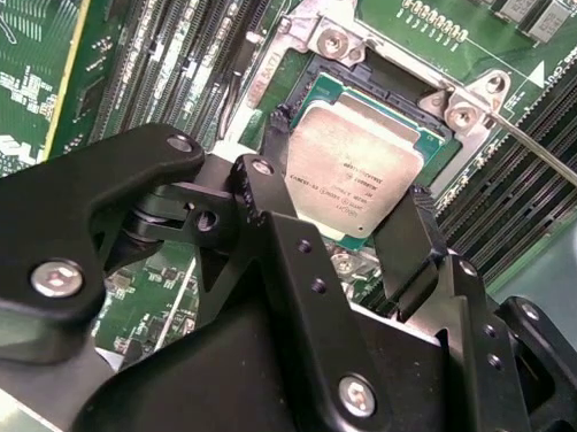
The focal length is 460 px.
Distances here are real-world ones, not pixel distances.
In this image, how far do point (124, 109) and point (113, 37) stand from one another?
0.026m

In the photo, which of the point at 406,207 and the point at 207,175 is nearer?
the point at 207,175

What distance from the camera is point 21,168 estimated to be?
163 mm

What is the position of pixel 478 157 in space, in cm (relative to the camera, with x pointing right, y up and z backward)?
(6.4, 2.0, -15.0)

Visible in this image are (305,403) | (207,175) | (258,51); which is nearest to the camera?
(305,403)

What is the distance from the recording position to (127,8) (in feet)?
0.405

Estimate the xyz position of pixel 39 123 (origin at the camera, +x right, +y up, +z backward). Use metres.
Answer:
(-0.082, 0.031, -0.152)

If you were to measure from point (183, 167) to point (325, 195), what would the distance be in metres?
0.060

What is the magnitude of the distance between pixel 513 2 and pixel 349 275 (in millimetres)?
109

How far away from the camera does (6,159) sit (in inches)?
6.32

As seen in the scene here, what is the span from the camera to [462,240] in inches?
6.71

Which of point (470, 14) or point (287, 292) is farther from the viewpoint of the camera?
point (470, 14)

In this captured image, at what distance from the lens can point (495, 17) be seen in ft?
0.406

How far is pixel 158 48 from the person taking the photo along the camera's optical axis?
0.133 meters

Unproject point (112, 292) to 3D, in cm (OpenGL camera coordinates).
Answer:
(-7.5, -3.2, -19.8)

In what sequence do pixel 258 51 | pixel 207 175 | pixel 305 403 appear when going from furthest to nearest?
pixel 258 51 > pixel 207 175 > pixel 305 403

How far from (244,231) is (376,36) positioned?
0.069m

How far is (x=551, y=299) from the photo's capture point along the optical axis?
164 mm

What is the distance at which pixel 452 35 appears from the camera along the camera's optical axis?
0.416 ft

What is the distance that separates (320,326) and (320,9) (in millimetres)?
91

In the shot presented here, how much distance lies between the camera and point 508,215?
16.2cm

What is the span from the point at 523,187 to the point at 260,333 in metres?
0.122
